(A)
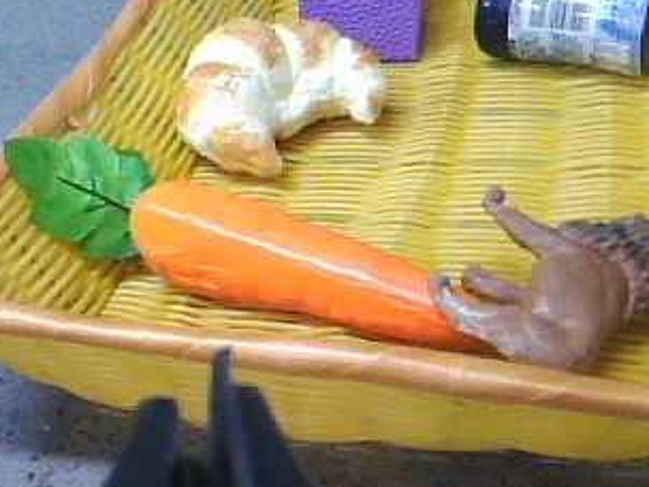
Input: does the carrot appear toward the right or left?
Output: Left.
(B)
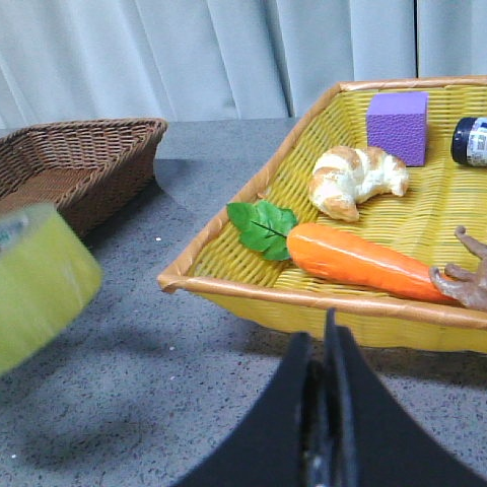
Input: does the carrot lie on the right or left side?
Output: Right.
